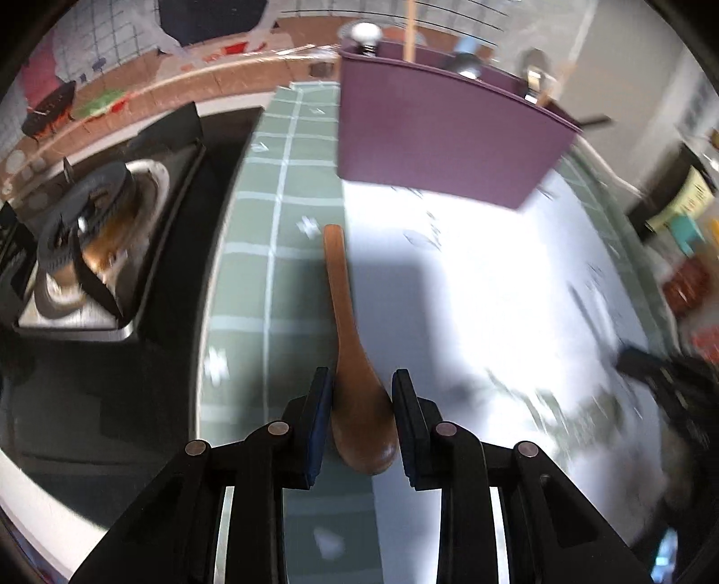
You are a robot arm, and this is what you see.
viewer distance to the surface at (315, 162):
8.3 in
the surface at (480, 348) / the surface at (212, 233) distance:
7.3 in
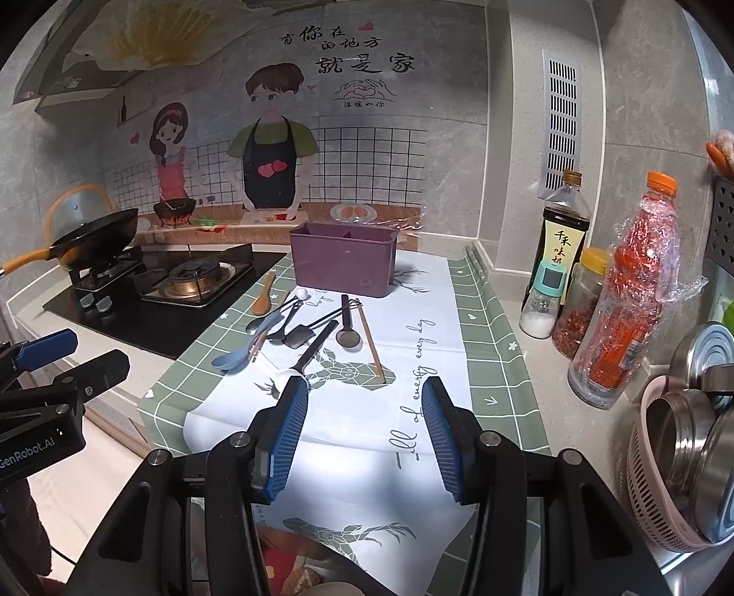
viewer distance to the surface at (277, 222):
30.0 in
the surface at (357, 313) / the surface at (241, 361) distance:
7.9 in
